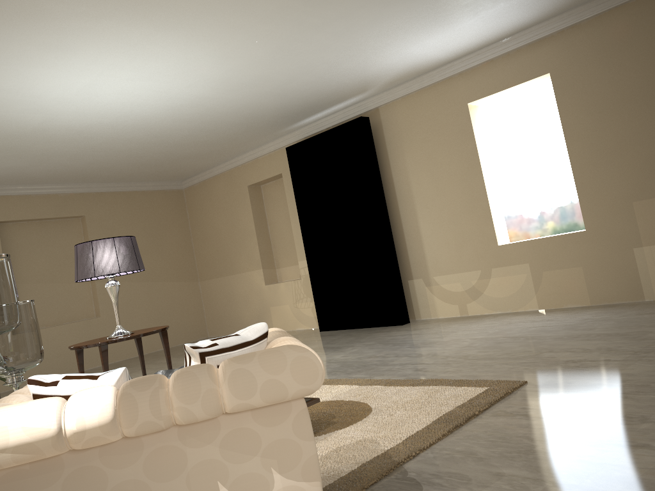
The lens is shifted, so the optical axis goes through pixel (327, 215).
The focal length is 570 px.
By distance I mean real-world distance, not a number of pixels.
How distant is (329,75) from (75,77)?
208 cm

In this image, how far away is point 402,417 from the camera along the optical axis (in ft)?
8.17

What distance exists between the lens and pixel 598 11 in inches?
173

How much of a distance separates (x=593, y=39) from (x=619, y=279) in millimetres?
1896

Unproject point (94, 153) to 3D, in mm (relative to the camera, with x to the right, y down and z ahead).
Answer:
(-2504, -667, 6084)

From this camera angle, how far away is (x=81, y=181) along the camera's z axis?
729cm

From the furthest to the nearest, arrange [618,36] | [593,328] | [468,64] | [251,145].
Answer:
[251,145] → [468,64] → [618,36] → [593,328]

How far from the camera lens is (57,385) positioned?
141 centimetres

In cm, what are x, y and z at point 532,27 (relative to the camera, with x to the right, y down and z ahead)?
(172, -158, 475)

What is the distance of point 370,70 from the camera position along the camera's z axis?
16.7 ft

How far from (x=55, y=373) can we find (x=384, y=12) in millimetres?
5681

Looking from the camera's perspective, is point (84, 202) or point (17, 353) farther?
point (84, 202)

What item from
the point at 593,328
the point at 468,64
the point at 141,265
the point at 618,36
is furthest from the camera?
the point at 468,64

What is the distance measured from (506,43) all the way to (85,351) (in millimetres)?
5977

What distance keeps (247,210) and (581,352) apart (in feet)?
16.8

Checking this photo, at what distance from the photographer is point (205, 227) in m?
8.22

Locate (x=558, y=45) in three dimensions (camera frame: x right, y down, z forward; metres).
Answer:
(1.90, -1.40, 4.64)

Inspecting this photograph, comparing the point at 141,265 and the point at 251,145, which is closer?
the point at 141,265

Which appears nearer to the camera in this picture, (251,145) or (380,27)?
(380,27)

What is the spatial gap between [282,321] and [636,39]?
492cm

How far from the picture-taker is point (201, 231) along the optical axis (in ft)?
27.2

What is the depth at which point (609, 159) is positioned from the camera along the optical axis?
4.44 metres

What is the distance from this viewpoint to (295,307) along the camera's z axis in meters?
7.03
